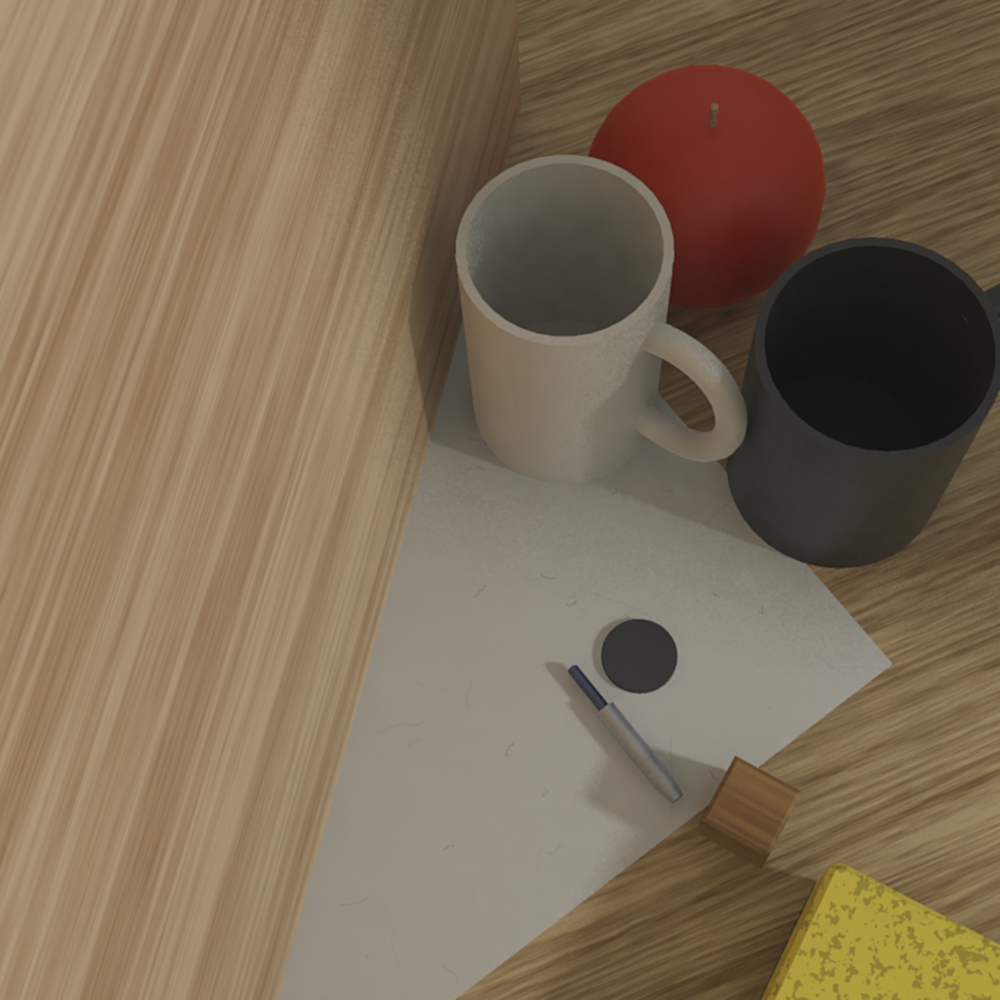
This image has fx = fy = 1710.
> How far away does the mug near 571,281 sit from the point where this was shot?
23.2 in
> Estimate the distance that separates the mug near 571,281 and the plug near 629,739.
6.2 in
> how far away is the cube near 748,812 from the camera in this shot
20.9 in
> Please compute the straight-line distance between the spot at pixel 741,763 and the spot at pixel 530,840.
2.9 in
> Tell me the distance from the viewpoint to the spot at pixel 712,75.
22.6 in
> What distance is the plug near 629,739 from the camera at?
21.9 in
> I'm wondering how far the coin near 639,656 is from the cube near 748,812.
2.7 in
